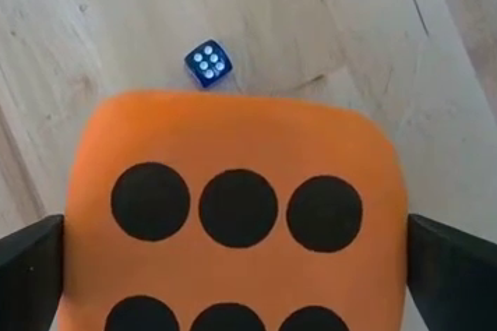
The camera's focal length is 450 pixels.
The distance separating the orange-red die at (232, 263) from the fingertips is 0.5 in.
